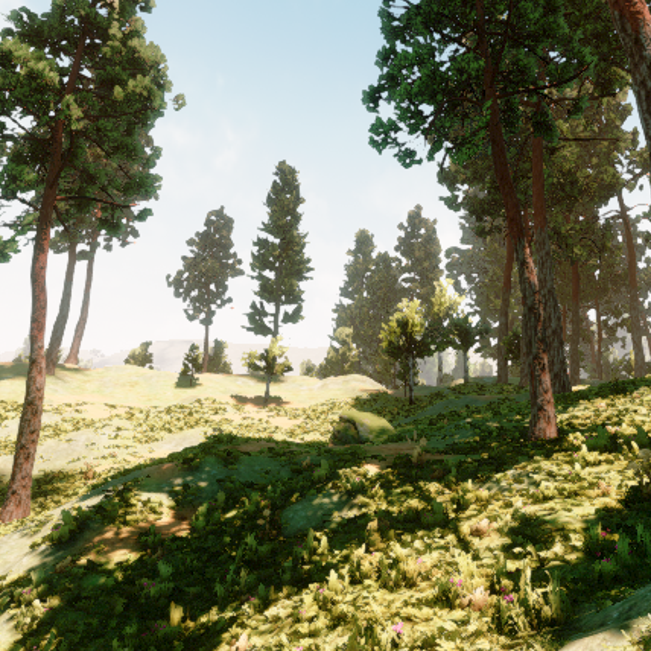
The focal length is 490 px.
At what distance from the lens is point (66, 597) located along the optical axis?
986 centimetres

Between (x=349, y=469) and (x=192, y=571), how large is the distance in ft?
12.4

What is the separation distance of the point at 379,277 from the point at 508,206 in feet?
187

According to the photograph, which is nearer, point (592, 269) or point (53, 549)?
point (53, 549)

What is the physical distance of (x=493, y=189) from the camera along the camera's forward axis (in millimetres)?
32052

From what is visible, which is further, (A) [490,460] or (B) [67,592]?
(A) [490,460]

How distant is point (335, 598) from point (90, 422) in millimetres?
26345

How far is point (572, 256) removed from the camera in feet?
104

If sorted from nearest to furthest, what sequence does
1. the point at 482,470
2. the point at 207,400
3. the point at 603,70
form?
the point at 482,470
the point at 603,70
the point at 207,400

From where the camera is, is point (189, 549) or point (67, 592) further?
point (189, 549)

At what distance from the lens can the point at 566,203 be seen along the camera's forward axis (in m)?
36.0

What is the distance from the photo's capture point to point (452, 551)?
7.95 meters

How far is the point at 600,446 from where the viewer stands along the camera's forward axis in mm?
10471

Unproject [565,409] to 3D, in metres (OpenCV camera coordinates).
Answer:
(8.06, 2.75, 15.90)

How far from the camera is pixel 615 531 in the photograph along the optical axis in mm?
7141

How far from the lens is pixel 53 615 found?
937 cm

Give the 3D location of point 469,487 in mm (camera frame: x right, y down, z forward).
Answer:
(3363, 3626, 11409)

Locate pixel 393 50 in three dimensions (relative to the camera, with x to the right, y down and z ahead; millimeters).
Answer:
(2695, -10887, 17792)

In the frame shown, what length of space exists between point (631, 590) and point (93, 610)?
8.66 metres

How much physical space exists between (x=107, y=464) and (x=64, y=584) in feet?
52.7

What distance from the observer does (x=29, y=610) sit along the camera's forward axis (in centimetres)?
927

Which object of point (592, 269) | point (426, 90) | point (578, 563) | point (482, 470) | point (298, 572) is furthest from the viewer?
point (592, 269)

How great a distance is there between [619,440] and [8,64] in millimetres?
21444
